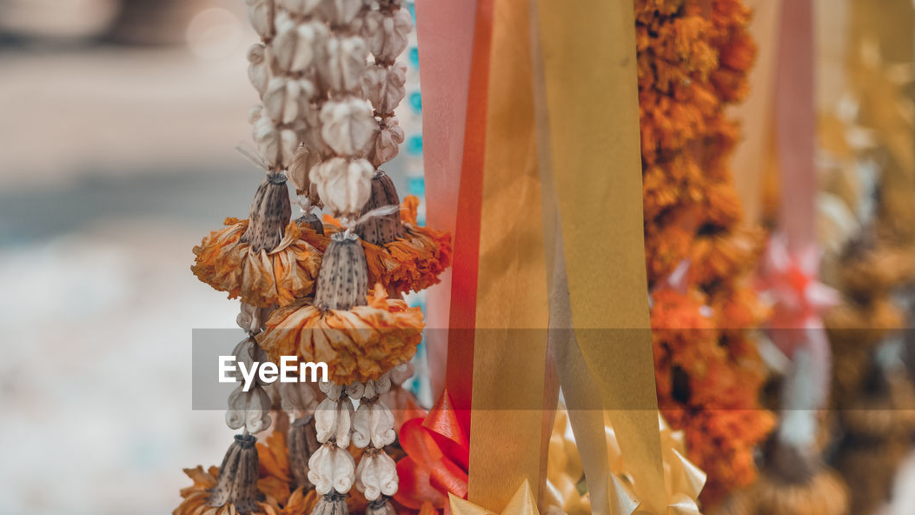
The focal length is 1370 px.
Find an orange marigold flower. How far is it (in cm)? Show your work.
Position in the image: (347, 336)
Edge pixels: (259, 337), (421, 334)
Size in pixels = √((421 - 259)² + (337 - 334)²) = 162 px
Physical size ≈ 4.4 cm
Distance = focal length × physical size / size in pixels = 1370 × 4.4 / 162 = 37.2 cm
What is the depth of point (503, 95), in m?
0.407
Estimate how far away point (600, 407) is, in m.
0.414
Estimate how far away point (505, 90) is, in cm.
40.7
